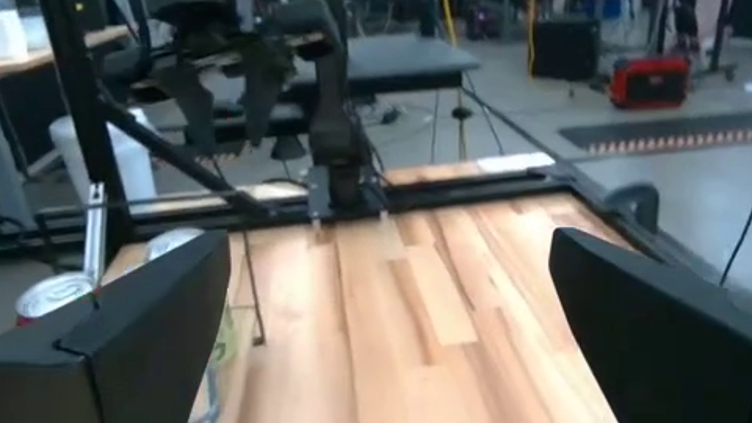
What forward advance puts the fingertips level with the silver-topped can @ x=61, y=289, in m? Looking down the gripper's axis, the fingertips are behind the silver-topped can @ x=61, y=289 by 0.232 meters.
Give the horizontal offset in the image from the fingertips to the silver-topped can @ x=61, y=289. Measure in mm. The left/right displacement of the silver-topped can @ x=61, y=289 relative to the tool tip is 231 millimeters left.
